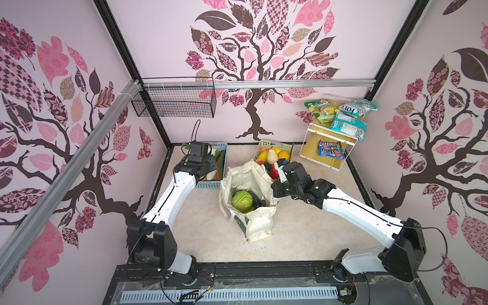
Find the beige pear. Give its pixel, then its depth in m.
(272, 157), 1.049 m
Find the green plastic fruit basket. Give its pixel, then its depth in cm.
(282, 146), 112.8 cm
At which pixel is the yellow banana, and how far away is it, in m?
(263, 156), 1.096 m
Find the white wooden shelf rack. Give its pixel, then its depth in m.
(322, 144), 0.983 m
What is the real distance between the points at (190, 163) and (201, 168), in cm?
3.8
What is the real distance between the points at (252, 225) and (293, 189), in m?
0.245
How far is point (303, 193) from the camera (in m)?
0.579
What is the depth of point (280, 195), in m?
0.707
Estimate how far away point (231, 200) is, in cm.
88.1
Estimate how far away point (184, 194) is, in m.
0.534
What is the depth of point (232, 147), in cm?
123.3
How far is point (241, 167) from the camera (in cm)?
81.7
